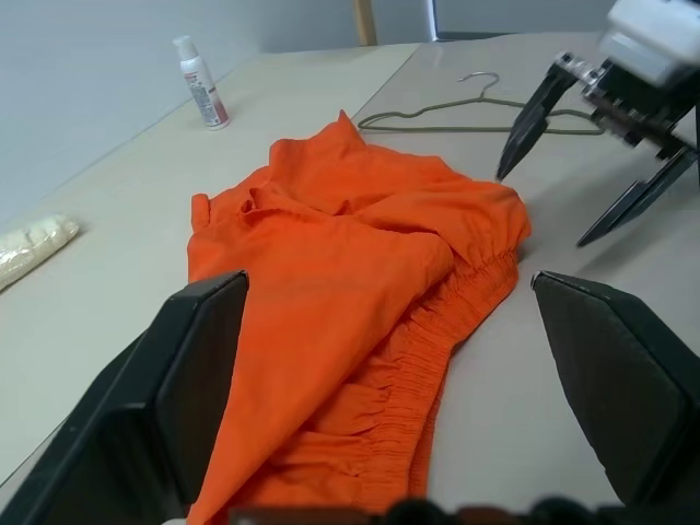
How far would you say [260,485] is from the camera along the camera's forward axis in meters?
0.238

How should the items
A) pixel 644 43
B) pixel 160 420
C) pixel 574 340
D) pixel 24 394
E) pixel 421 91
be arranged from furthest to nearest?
pixel 421 91 → pixel 24 394 → pixel 644 43 → pixel 574 340 → pixel 160 420

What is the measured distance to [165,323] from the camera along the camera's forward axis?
0.238 feet

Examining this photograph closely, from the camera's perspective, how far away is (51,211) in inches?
23.48

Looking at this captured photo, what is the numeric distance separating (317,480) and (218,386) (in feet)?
0.591

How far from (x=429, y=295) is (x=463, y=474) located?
0.117 m

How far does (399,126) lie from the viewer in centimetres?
54.6

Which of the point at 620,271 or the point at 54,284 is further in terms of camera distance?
the point at 54,284

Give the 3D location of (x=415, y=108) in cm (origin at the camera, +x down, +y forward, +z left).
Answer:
(-20.6, 57.4, -9.4)

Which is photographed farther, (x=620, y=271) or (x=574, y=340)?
(x=620, y=271)

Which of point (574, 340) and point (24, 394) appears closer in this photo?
point (574, 340)

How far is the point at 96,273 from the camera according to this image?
1.477ft

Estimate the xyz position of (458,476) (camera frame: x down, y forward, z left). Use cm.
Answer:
(11.1, 22.2, -6.0)

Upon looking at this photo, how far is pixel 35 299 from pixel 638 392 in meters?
0.523

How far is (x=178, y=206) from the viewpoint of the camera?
0.519 meters

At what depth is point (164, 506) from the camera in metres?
0.068

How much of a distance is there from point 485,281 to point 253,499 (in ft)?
0.646

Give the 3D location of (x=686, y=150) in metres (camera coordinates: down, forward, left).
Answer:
(-0.065, 0.244, -0.198)

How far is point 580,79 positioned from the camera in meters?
0.260

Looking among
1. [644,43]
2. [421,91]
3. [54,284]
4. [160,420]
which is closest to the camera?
[160,420]

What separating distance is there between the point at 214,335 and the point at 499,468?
198 mm

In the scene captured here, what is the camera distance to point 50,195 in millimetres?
642

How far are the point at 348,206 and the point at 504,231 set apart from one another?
0.486 ft
